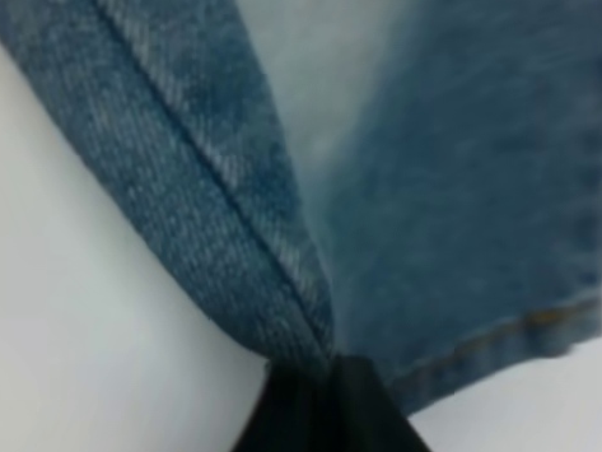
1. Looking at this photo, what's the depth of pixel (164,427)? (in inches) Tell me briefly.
Seen from the camera, pixel (164,427) lies at a depth of 9.6 inches.
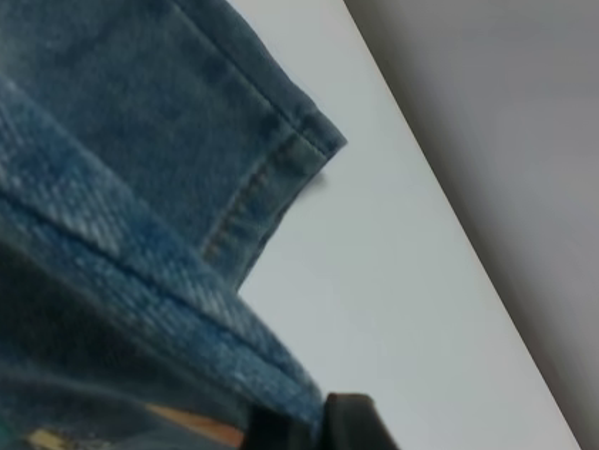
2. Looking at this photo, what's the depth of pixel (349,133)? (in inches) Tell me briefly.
Seen from the camera, pixel (349,133) lies at a depth of 14.9 inches.
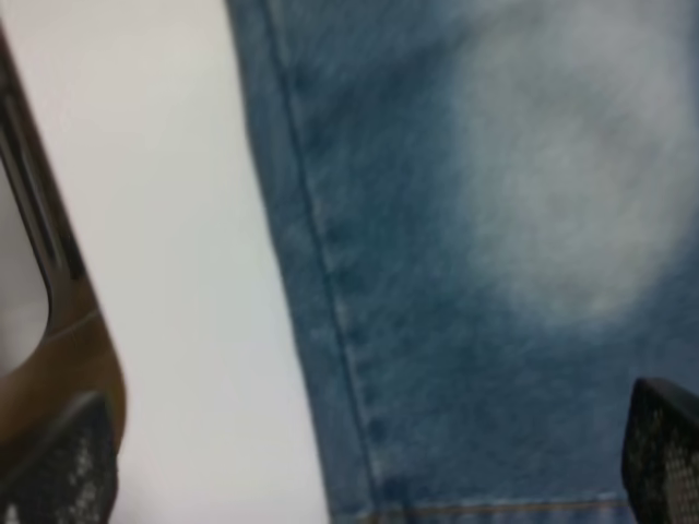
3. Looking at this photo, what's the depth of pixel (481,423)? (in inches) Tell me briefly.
Seen from the camera, pixel (481,423) lies at a depth of 9.4 inches.
